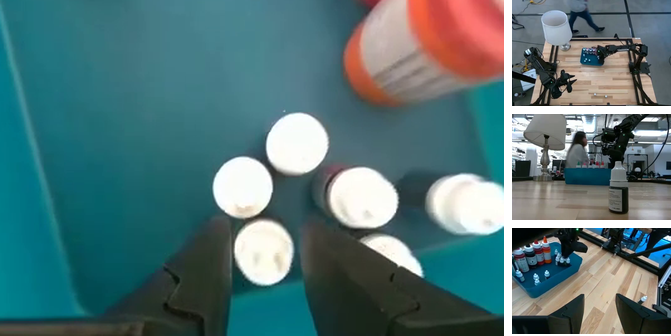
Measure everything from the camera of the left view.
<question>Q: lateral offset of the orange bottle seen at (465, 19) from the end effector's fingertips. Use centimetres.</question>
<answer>3.7 cm to the right</answer>
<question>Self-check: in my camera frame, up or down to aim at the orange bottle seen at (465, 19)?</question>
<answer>Up</answer>
